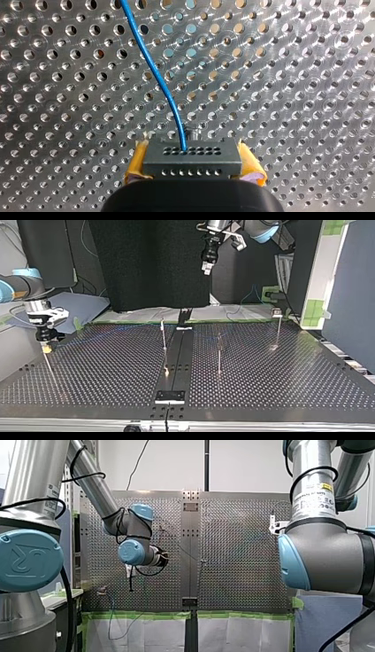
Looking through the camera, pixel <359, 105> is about 25.3 cm away.
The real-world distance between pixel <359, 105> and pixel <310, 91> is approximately 5.2 cm.
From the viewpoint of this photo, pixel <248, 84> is 24.6 cm away.
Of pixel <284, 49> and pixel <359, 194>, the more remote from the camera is pixel <359, 194>.
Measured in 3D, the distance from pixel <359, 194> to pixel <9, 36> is 38.3 cm.
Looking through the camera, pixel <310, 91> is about 24.7 cm away.
